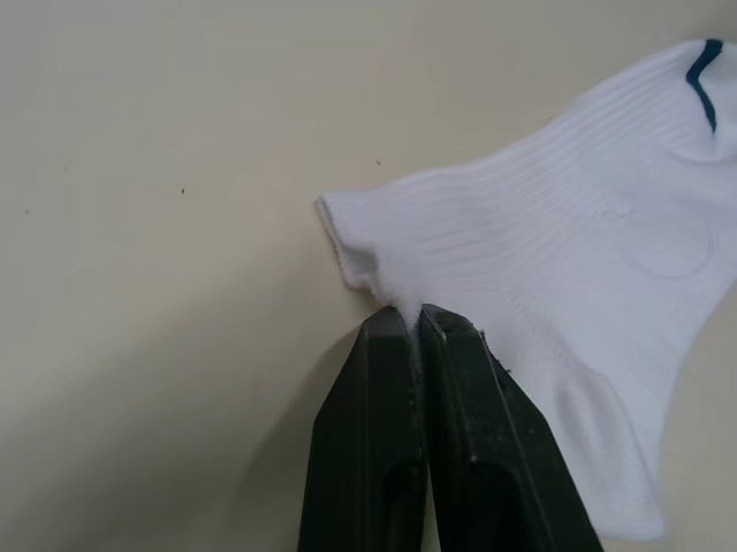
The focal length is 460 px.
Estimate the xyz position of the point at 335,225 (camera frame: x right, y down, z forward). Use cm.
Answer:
(-0.8, -1.1, 10.7)

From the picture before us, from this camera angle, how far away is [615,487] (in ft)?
0.30

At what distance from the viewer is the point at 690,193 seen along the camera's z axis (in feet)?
0.50

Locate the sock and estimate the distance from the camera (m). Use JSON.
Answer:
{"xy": [552, 252], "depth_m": 0.127}

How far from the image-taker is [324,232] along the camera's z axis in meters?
0.11

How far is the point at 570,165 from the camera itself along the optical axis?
143 mm

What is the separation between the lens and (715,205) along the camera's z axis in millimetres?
154

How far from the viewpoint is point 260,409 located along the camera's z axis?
93 millimetres

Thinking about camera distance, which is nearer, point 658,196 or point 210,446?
point 210,446

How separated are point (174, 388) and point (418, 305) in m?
0.05

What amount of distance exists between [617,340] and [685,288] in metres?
0.03

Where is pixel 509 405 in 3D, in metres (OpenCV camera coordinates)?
(0.020, 0.019, 0.066)

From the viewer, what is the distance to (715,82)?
0.18m

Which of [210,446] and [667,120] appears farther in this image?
[667,120]

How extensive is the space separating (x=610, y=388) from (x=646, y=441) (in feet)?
0.05

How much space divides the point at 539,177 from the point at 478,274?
0.04 m

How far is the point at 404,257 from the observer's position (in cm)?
10.4
